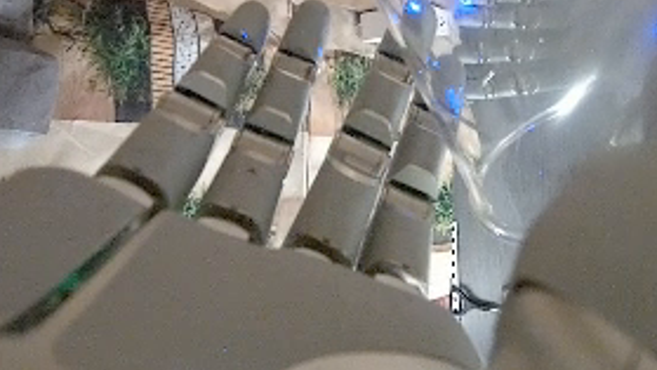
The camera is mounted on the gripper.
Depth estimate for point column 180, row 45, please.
22.4 in
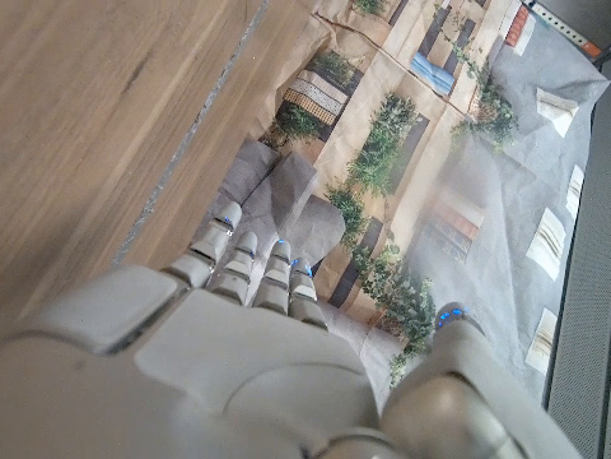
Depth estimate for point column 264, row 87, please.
21.3 in
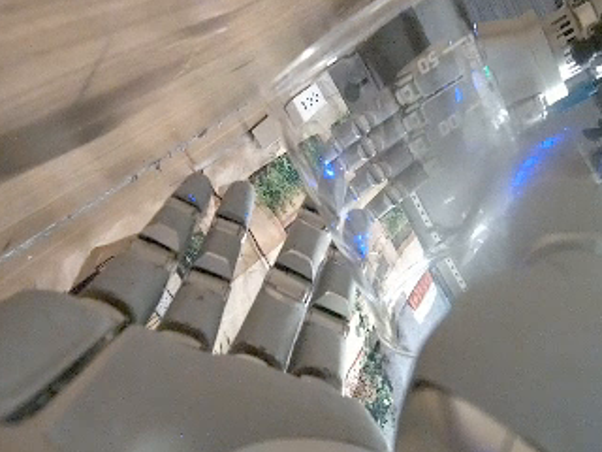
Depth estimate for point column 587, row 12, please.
10.8 in
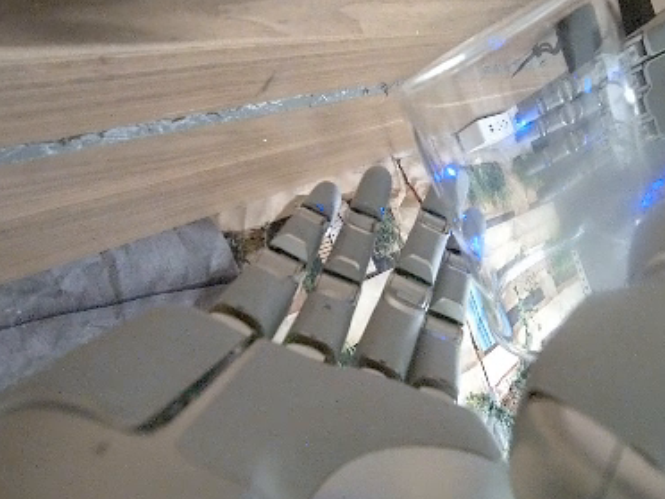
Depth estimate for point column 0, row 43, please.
6.6 in
